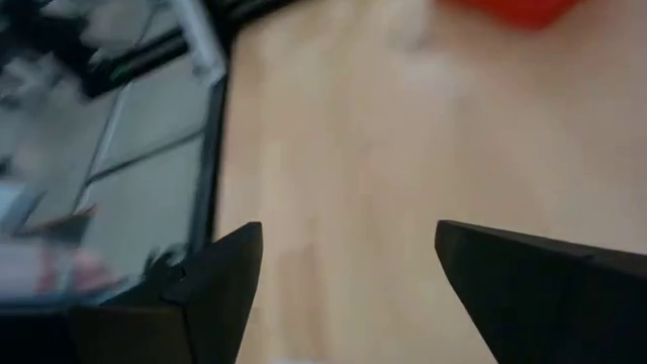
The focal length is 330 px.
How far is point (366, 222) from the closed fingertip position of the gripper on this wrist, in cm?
13.0

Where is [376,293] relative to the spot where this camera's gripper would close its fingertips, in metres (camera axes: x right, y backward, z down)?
(0.024, -0.099, 0.052)

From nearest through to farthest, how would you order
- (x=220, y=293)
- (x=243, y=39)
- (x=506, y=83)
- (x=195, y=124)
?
(x=220, y=293) < (x=506, y=83) < (x=195, y=124) < (x=243, y=39)

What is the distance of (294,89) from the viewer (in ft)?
1.160

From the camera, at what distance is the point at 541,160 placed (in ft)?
0.695

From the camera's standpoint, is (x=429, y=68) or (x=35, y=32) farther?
(x=35, y=32)

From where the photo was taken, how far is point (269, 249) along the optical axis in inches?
10.13

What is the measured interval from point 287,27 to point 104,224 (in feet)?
1.062

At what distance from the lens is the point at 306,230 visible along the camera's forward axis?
25.3 centimetres

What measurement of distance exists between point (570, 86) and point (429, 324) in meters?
0.194

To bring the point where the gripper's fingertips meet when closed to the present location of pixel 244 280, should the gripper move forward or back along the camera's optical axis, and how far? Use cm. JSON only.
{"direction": "back", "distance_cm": 2.2}

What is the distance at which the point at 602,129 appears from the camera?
20.7 cm

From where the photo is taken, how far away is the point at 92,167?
1.418ft

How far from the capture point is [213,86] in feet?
1.372

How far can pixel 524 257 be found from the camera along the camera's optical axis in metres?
0.070

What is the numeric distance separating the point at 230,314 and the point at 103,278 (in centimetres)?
29.7

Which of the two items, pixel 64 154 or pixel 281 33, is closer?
pixel 281 33

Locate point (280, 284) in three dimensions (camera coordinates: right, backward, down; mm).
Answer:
(-30, -237, 74)

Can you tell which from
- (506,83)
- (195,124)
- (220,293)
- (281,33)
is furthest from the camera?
(281,33)

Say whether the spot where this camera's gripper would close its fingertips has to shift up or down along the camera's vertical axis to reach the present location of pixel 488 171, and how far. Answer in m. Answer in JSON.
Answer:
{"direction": "up", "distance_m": 0.025}

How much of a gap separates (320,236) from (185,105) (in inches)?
11.15

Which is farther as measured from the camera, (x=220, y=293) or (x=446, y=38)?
(x=446, y=38)

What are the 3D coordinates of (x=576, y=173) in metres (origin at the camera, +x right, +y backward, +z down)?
(0.156, -0.199, -0.005)

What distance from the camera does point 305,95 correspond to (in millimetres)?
341

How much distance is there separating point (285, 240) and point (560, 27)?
0.278m

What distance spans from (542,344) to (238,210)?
0.846 feet

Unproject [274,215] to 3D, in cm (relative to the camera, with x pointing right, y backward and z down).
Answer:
(-4.0, -27.2, 2.8)
